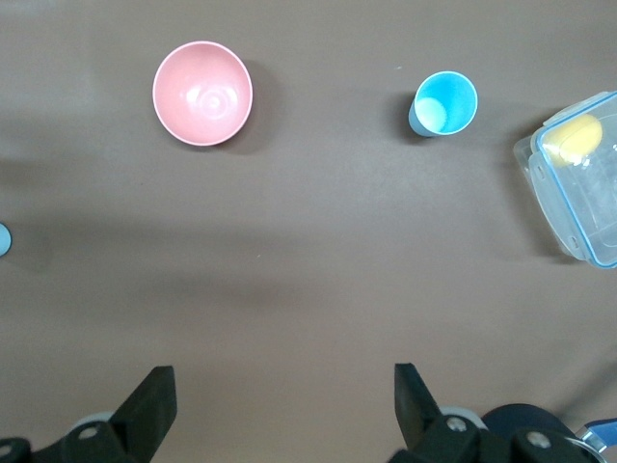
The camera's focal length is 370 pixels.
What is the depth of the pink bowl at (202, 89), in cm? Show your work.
True size ≈ 13.5 cm
Edges: (202, 41), (202, 145)
Size in the image = 145 - 41 = 104 px
Depth = focal length × true size / size in the image = 370 × 13.5 / 104 = 48.0 cm
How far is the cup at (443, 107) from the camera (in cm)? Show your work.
True size ≈ 8.9 cm
Edges: (443, 71), (443, 134)
Size in the image = 134 - 71 = 63 px
Depth = focal length × true size / size in the image = 370 × 8.9 / 63 = 52.3 cm
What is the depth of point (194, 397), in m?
0.60
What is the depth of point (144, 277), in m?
0.58
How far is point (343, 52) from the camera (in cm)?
53.4
